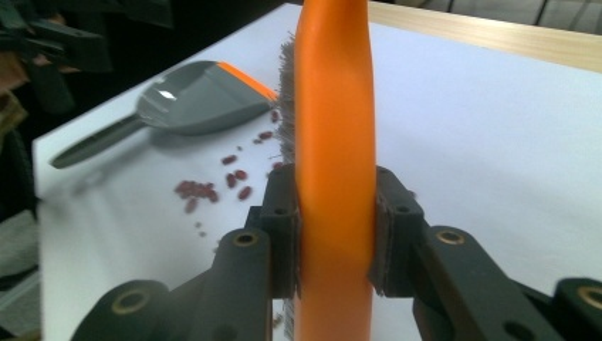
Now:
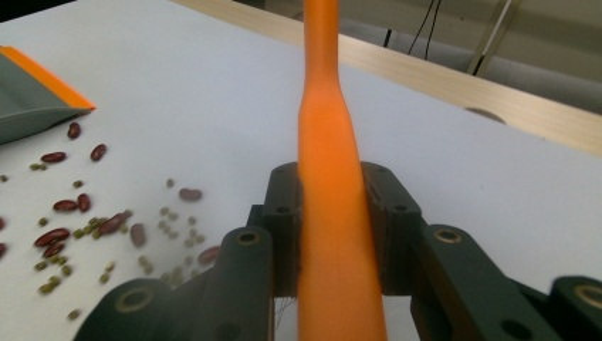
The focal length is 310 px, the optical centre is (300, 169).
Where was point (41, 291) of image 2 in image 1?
hidden
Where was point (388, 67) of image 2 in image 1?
[545, 47]
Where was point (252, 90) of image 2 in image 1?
[404, 80]
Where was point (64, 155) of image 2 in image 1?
[270, 134]
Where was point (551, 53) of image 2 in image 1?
out of view
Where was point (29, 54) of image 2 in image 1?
[235, 66]
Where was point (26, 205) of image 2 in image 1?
[255, 165]
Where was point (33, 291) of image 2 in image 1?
hidden
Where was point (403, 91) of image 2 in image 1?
[564, 70]
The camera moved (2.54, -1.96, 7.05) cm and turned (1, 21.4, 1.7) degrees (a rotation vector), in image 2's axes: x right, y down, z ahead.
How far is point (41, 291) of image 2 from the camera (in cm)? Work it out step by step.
Match in image 1: hidden, so can't triangulate
Estimated depth ≈ 16.1 cm
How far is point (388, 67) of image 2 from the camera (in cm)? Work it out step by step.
Match in image 1: (545, 47)
Lens distortion: small
Without the rotation = (545, 47) rotated by (-1, -21.4, -1.7) degrees = (391, 70)
Parallax in x = 391 - 388 = 3 px, too small to triangulate
Estimated depth ≈ 35.6 cm
